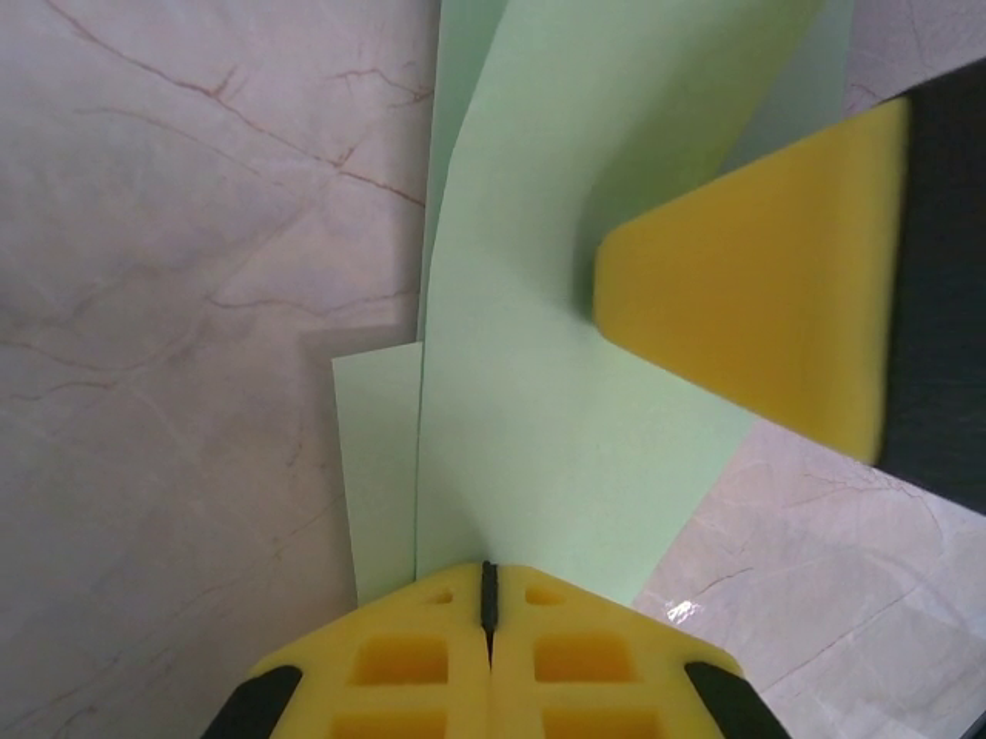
<question>Figure out the three-component gripper-frame offset to the paper at (539, 370). Report lengths in centimetres.</question>
<answer>0.8 right, 3.2 up, 1.4 forward</answer>
